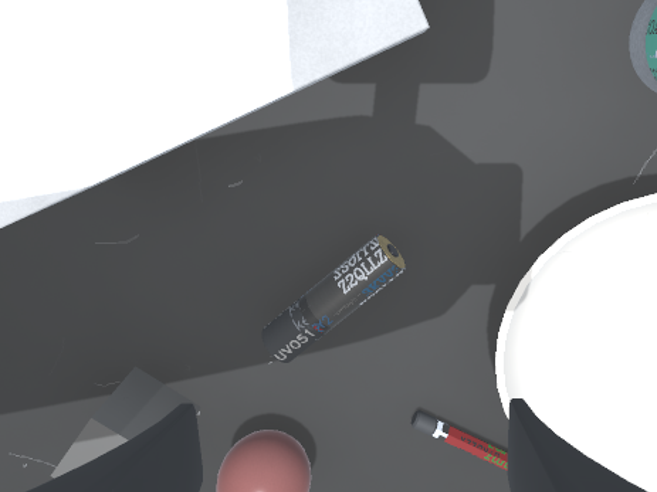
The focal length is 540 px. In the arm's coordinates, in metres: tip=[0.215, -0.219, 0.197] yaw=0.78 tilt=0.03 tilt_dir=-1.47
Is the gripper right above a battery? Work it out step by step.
Battery: at (332, 299)
Going straight down, the gripper lands at: (386, 217)
Gap right in the picture ≈ -0.021 m
Gap up in the picture ≈ -0.028 m
Picture right, in the arm's axes = (cos(yaw), sin(yaw)) = (cos(0.78), sin(0.78)) = (0.711, 0.703)
Picture up, in the arm's axes = (-sin(yaw), cos(yaw)) = (-0.703, 0.711)
Move = gap right · picture right + gap up · picture up = -0.021 · (0.711, 0.703) + (-0.028) · (-0.703, 0.711) = (0.005, -0.035) m
Target = tip + move = (0.215, -0.219) + (0.005, -0.035) = (0.220, -0.254) m
Distance to move = √(0.005² + (-0.035)²) = 0.035 m
Lined up (within 0.02 m)? 0.035 ≥ 0.02, so no
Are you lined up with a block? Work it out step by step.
Block: at (155, 30)
Going straight down, the gripper lands at: (386, 217)
Gap right in the picture ≈ -0.055 m
Gap up in the picture ≈ 0.074 m
Picture right, in the arm's axes = (cos(yaw), sin(yaw)) = (cos(0.78), sin(0.78)) = (0.711, 0.703)
Picture up, in the arm's axes = (-sin(yaw), cos(yaw)) = (-0.703, 0.711)
Move = gap right · picture right + gap up · picture up = -0.055 · (0.711, 0.703) + 0.074 · (-0.703, 0.711) = (-0.091, 0.014) m
Target = tip + move = (0.215, -0.219) + (-0.091, 0.014) = (0.124, -0.205) m
Distance to move = √((-0.091)² + 0.014²) = 0.092 m
Lined up (within 0.02 m)? 0.092 ≥ 0.02, so no
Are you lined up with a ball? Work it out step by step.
Ball: at (264, 479)
Going straight down, the gripper lands at: (386, 217)
Gap right in the picture ≈ -0.051 m
Gap up in the picture ≈ -0.100 m
Picture right, in the arm's axes = (cos(yaw), sin(yaw)) = (cos(0.78), sin(0.78)) = (0.711, 0.703)
Picture up, in the arm's axes = (-sin(yaw), cos(yaw)) = (-0.703, 0.711)
Move = gap right · picture right + gap up · picture up = -0.051 · (0.711, 0.703) + (-0.100) · (-0.703, 0.711) = (0.034, -0.107) m
Target = tip + move = (0.215, -0.219) + (0.034, -0.107) = (0.249, -0.326) m
Distance to move = √(0.034² + (-0.107)²) = 0.112 m
Lined up (within 0.02 m)? 0.112 ≥ 0.02, so no
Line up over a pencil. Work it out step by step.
Pencil: at (459, 438)
Going straight down, the gripper lands at: (386, 217)
Gap right in the picture ≈ 0.030 m
Gap up in the picture ≈ -0.102 m
Picture right, in the arm's axes = (cos(yaw), sin(yaw)) = (cos(0.78), sin(0.78)) = (0.711, 0.703)
Picture up, in the arm's axes = (-sin(yaw), cos(yaw)) = (-0.703, 0.711)
Move = gap right · picture right + gap up · picture up = 0.030 · (0.711, 0.703) + (-0.102) · (-0.703, 0.711) = (0.093, -0.051) m
Target = tip + move = (0.215, -0.219) + (0.093, -0.051) = (0.308, -0.270) m
Distance to move = √(0.093² + (-0.051)²) = 0.106 m
Lined up before moving (within 0.02 m)? 0.106 ≥ 0.02, so no
